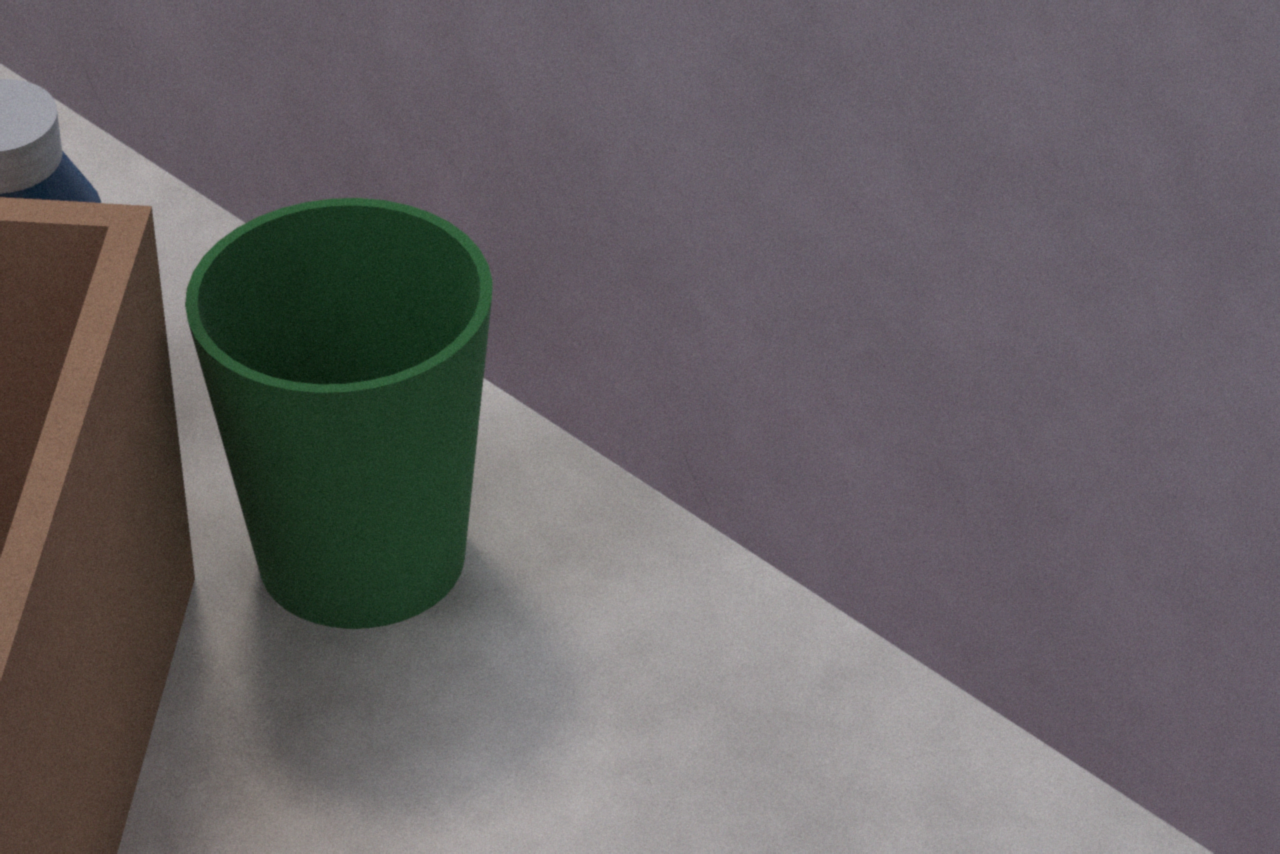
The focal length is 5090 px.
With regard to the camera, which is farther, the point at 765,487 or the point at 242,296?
the point at 765,487

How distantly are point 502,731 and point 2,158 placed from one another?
188 mm

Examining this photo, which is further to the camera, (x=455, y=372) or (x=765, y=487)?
(x=765, y=487)

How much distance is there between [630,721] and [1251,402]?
309 millimetres

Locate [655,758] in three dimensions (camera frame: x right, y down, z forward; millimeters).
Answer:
(4, 80, 1236)

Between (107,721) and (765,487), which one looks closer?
(107,721)

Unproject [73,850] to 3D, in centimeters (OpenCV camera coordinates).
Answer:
(-13.0, 9.7, 116.9)

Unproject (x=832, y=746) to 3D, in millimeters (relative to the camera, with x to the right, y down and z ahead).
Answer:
(47, 78, 1237)

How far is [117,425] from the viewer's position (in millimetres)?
1188

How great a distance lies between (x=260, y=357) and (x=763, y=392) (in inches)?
16.46

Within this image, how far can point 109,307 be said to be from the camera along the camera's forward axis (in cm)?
118.3

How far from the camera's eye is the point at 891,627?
66.21 inches

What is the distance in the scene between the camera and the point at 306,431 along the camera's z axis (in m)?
1.220

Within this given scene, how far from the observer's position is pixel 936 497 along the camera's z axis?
1626 mm

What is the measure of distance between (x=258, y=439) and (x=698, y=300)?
18.02 inches

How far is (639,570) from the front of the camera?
4.223ft

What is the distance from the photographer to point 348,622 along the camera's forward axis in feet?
4.172

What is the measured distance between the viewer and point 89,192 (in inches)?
50.57

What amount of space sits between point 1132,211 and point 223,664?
1.147 ft

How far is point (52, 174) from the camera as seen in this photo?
127.0 cm
